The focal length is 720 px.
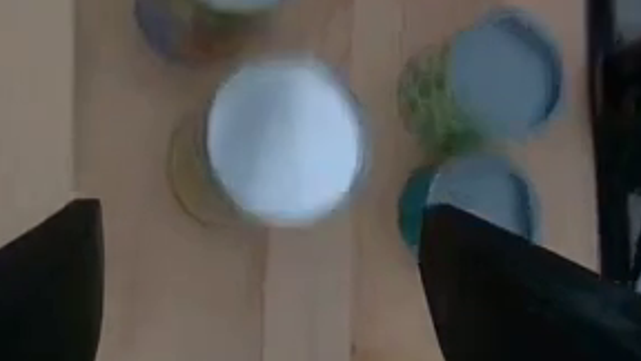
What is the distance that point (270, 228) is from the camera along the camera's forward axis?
0.375 metres

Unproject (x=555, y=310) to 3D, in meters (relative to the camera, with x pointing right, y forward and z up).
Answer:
(0.024, 0.080, -0.013)

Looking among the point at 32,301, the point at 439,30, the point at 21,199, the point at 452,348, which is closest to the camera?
the point at 32,301

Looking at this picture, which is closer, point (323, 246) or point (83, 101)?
point (83, 101)

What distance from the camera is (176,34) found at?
1.076 ft

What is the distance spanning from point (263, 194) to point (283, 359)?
0.124m

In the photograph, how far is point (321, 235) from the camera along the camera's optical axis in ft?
1.262

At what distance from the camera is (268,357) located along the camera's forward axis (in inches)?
14.51

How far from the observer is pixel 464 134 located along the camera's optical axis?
0.379 meters

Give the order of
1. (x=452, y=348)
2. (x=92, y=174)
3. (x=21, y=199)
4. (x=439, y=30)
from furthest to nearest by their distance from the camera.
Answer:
(x=439, y=30), (x=92, y=174), (x=21, y=199), (x=452, y=348)

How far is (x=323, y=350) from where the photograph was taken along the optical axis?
1.243 feet

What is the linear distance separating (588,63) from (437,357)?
0.647ft

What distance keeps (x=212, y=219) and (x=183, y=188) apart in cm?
2.2

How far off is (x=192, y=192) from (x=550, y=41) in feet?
0.637

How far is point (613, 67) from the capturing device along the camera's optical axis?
16.94 inches

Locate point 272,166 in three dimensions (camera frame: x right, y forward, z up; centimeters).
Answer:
(-2.0, 28.2, 0.6)

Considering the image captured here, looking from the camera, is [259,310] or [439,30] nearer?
[259,310]

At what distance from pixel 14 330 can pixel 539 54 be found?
351 mm

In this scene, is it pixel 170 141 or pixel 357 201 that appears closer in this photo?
pixel 170 141

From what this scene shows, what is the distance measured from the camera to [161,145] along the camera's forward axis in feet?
1.184

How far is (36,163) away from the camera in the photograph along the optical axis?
20.5 cm

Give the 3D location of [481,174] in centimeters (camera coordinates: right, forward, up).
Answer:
(8.1, 38.7, 0.4)
